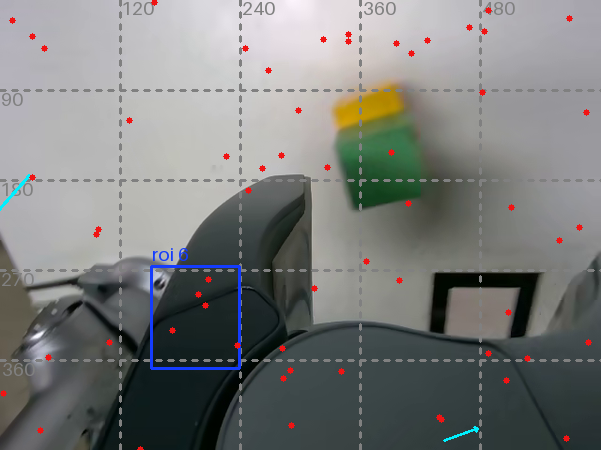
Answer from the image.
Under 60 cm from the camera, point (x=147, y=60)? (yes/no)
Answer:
yes
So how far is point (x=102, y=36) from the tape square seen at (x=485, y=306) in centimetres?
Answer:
41.9
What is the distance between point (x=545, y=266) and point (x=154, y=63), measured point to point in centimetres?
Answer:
38.2
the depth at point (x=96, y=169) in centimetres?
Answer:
35.7
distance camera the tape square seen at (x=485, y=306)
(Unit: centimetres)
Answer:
35.7
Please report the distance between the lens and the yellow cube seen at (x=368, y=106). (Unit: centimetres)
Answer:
26.9
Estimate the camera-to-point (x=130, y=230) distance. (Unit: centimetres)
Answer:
38.5
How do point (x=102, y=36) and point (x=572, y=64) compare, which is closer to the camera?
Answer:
point (x=572, y=64)
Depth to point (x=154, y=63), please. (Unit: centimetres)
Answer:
29.9
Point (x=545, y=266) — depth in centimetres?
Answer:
32.7
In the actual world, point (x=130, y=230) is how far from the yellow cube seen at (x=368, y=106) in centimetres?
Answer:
27.2
